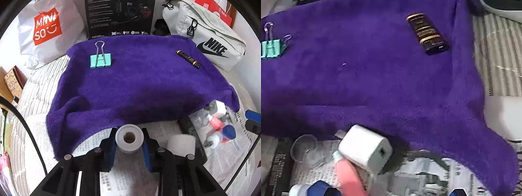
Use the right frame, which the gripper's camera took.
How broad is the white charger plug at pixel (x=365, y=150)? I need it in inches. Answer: Looks like 1.1 inches.
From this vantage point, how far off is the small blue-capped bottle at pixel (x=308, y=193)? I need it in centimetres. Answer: Close to 16.4 centimetres.
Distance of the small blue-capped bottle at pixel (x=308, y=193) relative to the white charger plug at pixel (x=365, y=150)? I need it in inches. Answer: About 2.1 inches.
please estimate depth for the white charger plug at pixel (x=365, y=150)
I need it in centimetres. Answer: 17.2 centimetres from the camera.
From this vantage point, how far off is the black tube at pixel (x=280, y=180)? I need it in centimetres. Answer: I'd estimate 19.2 centimetres.
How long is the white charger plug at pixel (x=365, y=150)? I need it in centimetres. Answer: I'd put the white charger plug at pixel (x=365, y=150) at 3.8 centimetres.
